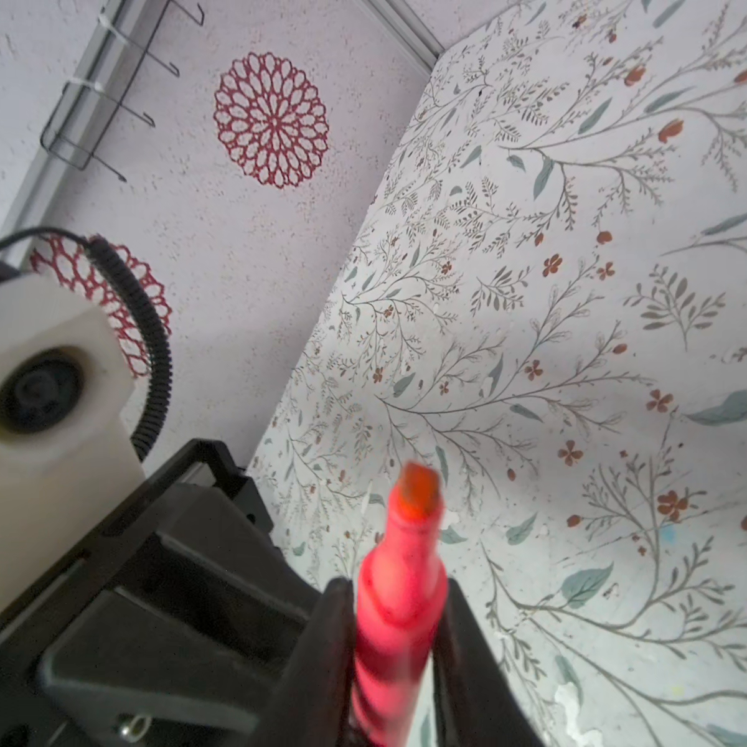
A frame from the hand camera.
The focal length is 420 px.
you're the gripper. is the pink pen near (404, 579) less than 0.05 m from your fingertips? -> Yes
